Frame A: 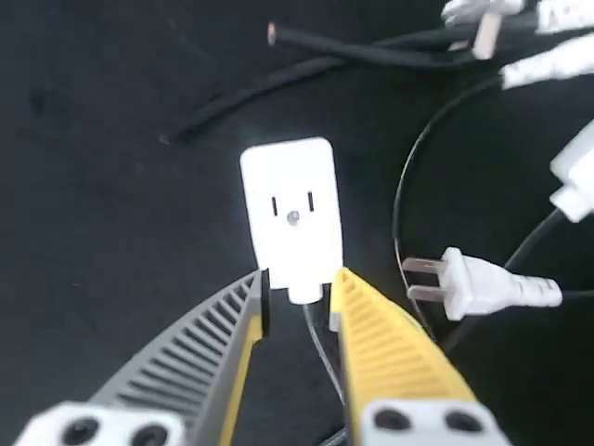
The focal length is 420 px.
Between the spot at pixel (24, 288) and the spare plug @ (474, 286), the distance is 6.9 inches.
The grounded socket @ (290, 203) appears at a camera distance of 5.6 inches.
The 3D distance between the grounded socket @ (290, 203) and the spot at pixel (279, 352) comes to 2.6 inches.
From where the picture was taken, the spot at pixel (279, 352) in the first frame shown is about 6.8 inches away.
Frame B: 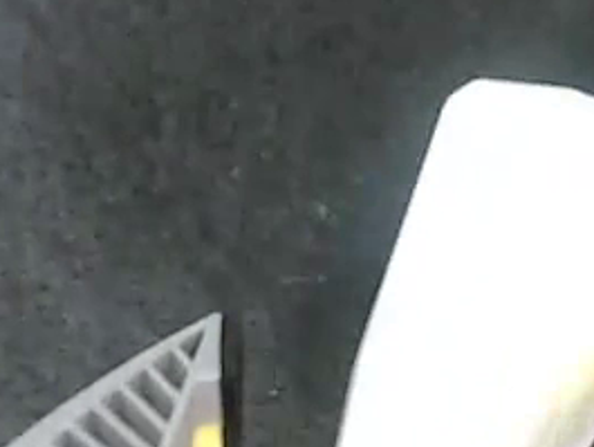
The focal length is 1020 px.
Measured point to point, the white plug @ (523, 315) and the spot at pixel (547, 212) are 0.5 inches apart.
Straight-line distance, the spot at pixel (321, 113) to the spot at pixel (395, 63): 0.4 inches.
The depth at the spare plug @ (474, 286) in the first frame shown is 5.7 inches.
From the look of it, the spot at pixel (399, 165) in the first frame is 6.2 inches from the camera.
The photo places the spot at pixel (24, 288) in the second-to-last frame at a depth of 6.9 inches.
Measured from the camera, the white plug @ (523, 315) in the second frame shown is 4.4 inches away.
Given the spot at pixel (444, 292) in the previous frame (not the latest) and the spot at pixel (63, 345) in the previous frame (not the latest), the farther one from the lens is the spot at pixel (63, 345) in the previous frame (not the latest).
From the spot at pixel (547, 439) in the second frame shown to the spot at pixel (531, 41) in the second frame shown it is 1.8 inches.
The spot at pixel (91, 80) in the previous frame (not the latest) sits 6.3 inches from the camera.
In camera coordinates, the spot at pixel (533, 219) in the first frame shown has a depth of 6.2 inches.
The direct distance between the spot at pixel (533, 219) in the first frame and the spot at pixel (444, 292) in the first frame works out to 1.7 inches.
